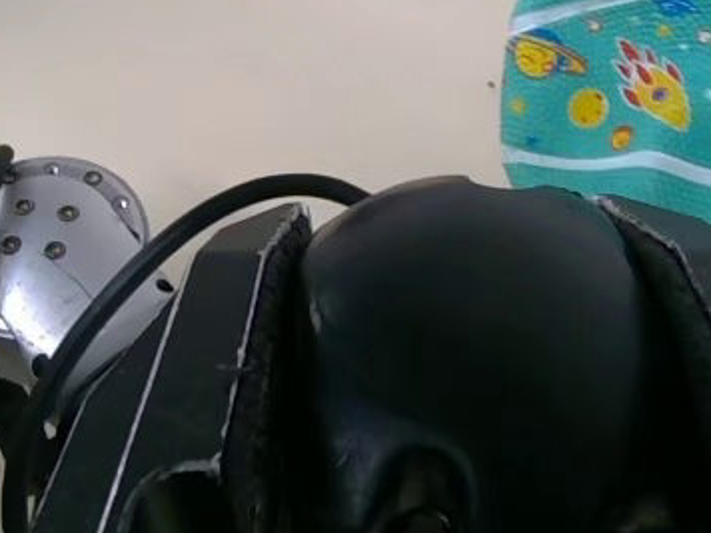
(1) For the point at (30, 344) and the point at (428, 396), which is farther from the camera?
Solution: The point at (30, 344) lies farther out.
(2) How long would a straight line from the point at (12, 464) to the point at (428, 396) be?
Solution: Looks like 160 millimetres.
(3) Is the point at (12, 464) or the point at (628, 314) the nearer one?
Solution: It looks like the point at (628, 314) is nearer.
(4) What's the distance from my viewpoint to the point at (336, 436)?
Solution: Roughly 68 millimetres from the viewpoint.
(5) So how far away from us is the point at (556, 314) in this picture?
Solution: Approximately 70 millimetres.
